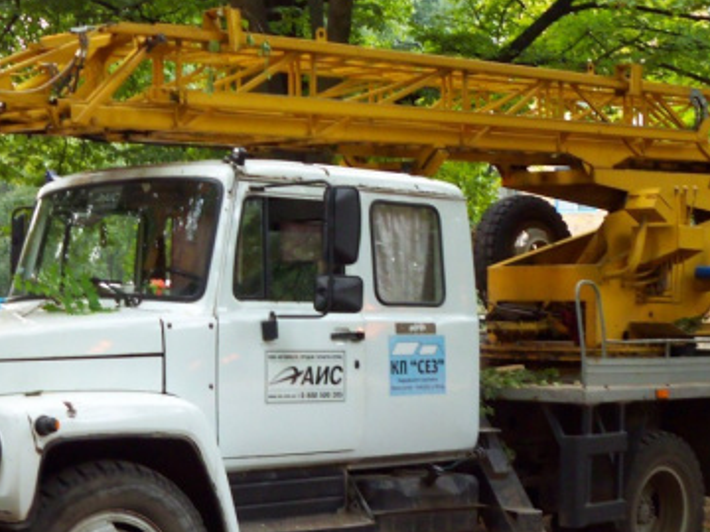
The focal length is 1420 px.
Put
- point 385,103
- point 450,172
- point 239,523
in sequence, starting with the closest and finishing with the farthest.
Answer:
point 239,523 → point 385,103 → point 450,172

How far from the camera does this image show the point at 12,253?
8210 millimetres

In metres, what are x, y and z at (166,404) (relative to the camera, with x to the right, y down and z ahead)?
(-0.89, 0.65, 6.65)

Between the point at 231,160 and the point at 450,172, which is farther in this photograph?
the point at 450,172

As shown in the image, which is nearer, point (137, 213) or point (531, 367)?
point (137, 213)

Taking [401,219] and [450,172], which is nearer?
[401,219]

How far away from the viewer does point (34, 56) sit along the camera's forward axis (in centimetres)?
783

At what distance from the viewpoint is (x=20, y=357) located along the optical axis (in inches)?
257

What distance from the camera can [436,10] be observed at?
65.2ft

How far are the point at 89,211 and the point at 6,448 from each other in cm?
193

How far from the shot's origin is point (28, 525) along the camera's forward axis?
617 cm

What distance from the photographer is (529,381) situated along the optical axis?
9015 mm

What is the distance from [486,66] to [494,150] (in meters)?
0.57

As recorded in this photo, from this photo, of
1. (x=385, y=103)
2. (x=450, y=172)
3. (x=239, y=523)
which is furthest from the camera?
(x=450, y=172)

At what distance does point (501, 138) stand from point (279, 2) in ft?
20.7

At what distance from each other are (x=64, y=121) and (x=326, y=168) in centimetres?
143

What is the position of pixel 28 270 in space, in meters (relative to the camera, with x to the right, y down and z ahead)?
(-1.82, 0.03, 7.86)

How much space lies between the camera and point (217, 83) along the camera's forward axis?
322 inches

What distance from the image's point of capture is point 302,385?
7.40m

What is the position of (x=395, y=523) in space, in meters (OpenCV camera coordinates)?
(0.22, 1.40, 7.75)

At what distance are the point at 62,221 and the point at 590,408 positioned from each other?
342 centimetres

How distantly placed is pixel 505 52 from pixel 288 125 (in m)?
7.26

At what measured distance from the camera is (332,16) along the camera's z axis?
1212cm
